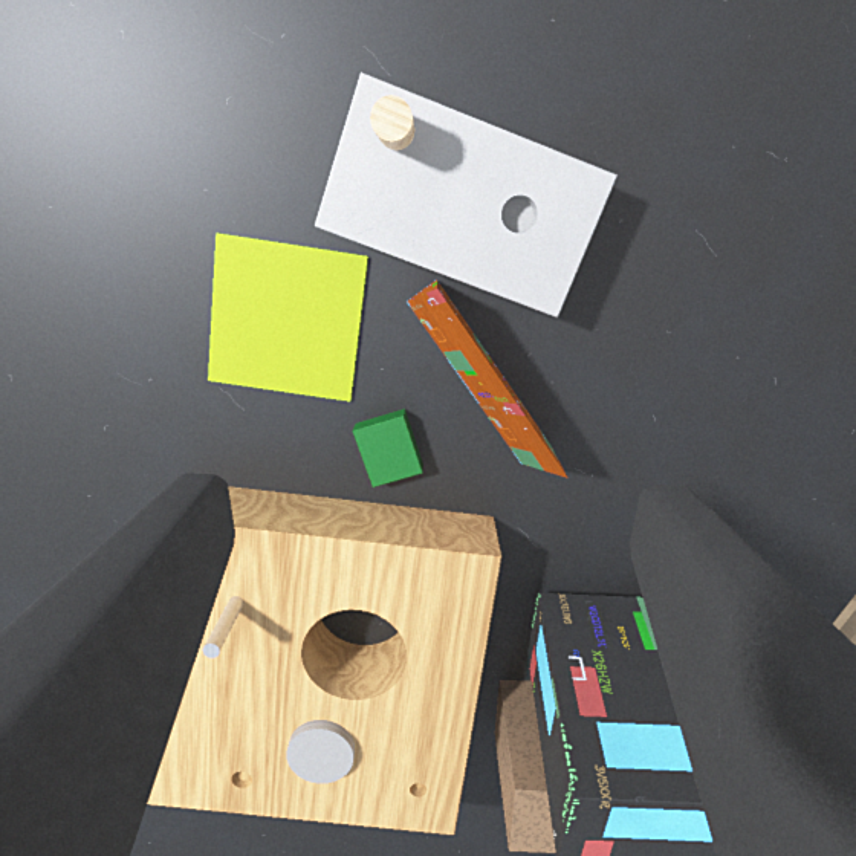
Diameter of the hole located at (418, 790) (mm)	9
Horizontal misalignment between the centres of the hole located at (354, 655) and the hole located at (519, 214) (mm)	218
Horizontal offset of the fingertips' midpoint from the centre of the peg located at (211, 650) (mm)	159
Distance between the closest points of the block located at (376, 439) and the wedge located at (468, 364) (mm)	32
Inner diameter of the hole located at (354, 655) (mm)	52
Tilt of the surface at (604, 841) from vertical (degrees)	77
